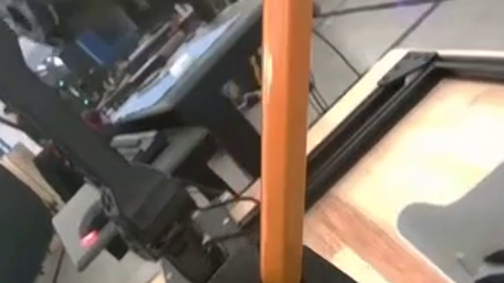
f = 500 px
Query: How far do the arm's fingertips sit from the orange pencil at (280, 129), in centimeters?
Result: 3.8 cm
